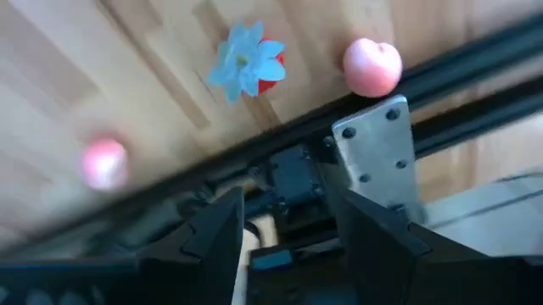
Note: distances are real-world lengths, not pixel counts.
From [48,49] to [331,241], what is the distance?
0.605 feet

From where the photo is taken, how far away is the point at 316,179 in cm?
15.4

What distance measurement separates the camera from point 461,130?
21.0 centimetres

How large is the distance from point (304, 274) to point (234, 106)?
11.8 centimetres

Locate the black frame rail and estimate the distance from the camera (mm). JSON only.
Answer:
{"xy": [331, 116], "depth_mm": 189}

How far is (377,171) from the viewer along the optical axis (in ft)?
0.715

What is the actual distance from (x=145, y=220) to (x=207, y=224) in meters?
0.172

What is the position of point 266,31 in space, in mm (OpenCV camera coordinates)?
(-2, -70, 158)

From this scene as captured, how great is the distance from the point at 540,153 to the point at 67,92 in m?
0.414

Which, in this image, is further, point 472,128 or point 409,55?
point 472,128

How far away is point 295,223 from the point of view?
14.9 cm

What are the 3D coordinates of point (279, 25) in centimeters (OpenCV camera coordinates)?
(0.5, -7.2, 15.7)

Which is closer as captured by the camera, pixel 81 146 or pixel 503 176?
pixel 81 146

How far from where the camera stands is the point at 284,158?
0.168 metres

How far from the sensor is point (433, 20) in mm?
165

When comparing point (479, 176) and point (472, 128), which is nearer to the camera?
point (472, 128)

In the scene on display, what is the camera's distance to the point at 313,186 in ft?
0.497

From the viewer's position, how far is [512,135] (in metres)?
0.250
